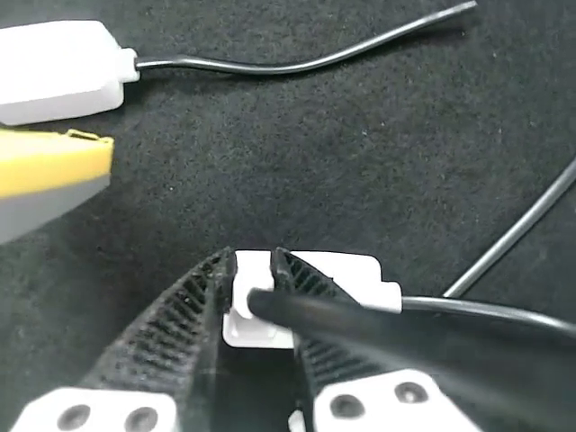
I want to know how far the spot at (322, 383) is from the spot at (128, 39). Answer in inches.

5.6

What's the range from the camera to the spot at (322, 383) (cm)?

8.1

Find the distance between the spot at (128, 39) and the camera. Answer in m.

0.157

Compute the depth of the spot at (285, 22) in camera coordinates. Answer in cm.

15.6

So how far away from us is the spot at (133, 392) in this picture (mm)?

75

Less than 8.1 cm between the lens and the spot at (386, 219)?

No.

